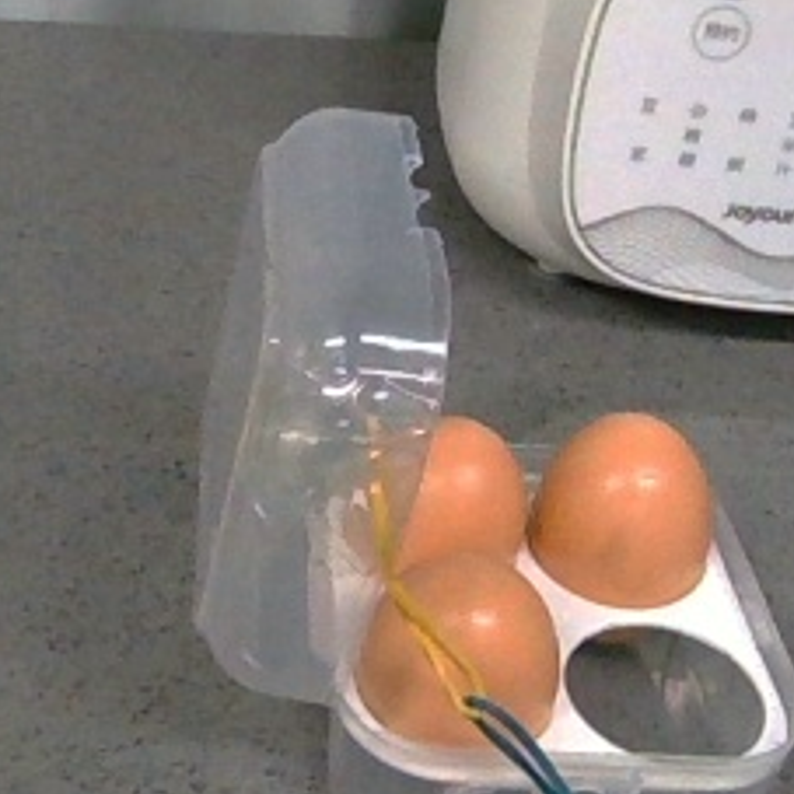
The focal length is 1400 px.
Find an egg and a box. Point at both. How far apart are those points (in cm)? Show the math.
Egg: at (627, 512), depth ≈ 30.8 cm
Box: at (673, 729), depth ≈ 29.0 cm
Offset across the image ≈ 4.3 cm
Depth offset = 30.8 - 29.0 = 1.8 cm
Straight-line distance = √(offset across the image² + depth offset²) = √(4.3² + 1.8²) = 4.7 cm
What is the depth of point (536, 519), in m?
0.321
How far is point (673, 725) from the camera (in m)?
0.291
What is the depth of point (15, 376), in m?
0.437
